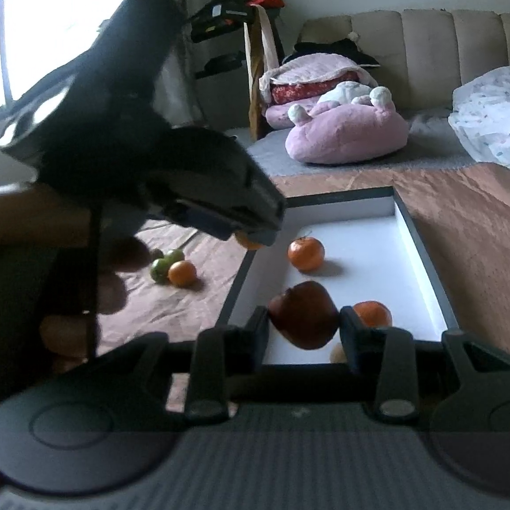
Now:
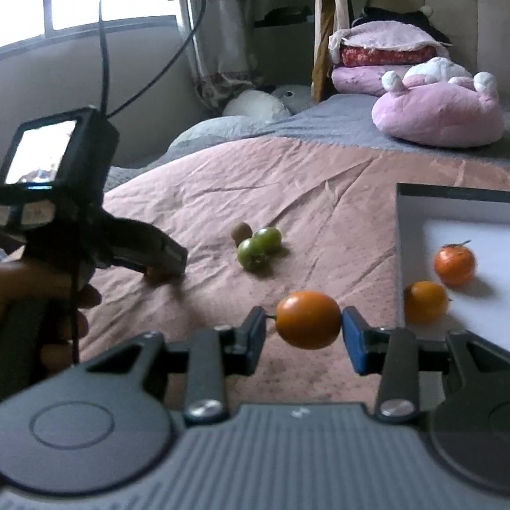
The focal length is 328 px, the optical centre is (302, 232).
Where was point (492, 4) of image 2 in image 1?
[416, 17]
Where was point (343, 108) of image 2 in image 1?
[272, 144]
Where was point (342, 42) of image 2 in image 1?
[271, 82]
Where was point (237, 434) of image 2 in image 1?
on the gripper
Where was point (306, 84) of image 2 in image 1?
[246, 126]
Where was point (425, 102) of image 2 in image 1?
[324, 126]
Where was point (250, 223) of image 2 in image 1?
[164, 249]
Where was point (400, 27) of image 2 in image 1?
[324, 58]
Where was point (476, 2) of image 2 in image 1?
[400, 19]
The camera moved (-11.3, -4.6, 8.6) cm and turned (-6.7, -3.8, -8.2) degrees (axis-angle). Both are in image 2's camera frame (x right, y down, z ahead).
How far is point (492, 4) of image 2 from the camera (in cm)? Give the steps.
Match in image 1: (416, 17)
Lens distortion: too large to triangulate
Depth ≈ 129.7 cm
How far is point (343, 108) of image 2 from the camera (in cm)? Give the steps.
Match in image 1: (272, 144)
Lens distortion: too large to triangulate
Depth ≈ 101.2 cm
